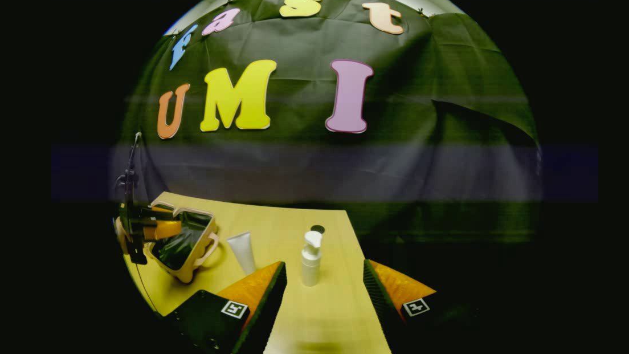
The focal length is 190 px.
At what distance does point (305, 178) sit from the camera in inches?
31.73

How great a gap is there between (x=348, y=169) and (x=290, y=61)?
0.586m

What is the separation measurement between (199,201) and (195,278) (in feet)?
1.724

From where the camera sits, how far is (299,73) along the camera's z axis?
2.115 ft

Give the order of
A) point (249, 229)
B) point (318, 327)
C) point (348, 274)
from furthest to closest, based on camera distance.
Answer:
point (249, 229) > point (348, 274) > point (318, 327)

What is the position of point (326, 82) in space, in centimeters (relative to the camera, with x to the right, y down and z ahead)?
(4.1, -42.8, 65.6)

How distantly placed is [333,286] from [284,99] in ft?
2.460

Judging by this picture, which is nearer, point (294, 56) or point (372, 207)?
point (294, 56)

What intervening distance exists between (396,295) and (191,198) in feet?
3.361

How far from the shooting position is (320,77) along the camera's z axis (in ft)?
2.139

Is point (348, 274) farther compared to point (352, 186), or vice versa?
point (352, 186)

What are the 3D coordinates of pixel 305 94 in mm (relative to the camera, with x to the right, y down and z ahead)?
(-37, -370, 677)

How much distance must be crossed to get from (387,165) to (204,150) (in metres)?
0.837

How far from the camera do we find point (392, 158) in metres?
0.796

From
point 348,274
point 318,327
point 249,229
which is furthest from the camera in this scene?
point 249,229

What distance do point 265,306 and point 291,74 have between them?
31.28 inches

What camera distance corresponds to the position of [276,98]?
679 mm

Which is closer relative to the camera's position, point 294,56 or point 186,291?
point 186,291

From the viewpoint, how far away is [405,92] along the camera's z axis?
0.694 meters

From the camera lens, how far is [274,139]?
739mm

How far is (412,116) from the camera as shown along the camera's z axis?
73.5cm

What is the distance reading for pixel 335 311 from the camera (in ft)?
1.101

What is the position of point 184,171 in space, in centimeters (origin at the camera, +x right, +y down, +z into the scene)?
(-65.1, -5.4, 77.7)
